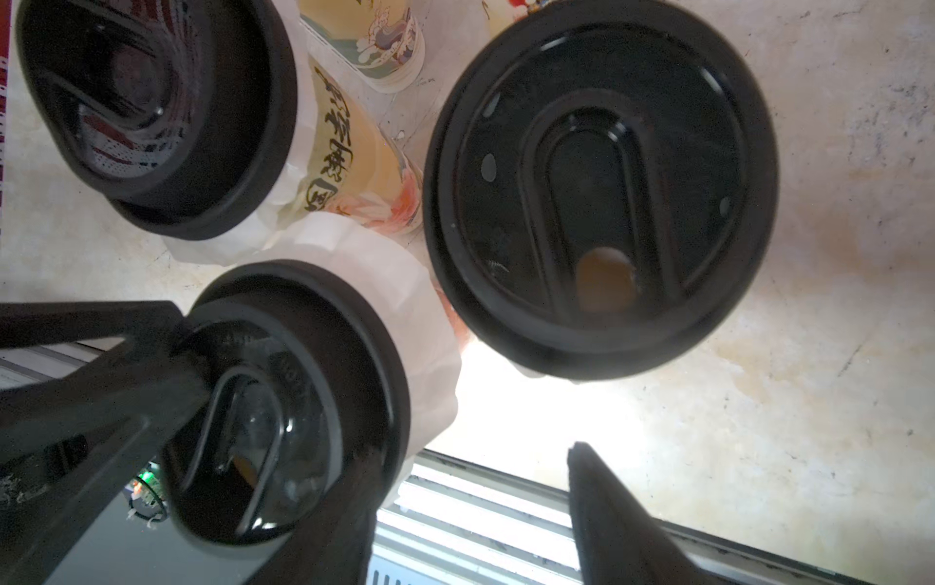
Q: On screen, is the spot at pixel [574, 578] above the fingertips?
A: No.
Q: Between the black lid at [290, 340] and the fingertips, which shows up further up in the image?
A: The black lid at [290, 340].
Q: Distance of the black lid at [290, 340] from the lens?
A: 8.6 centimetres.
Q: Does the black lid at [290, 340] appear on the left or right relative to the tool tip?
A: Left.
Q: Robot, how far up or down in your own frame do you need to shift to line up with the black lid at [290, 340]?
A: Up: 3.8 centimetres.
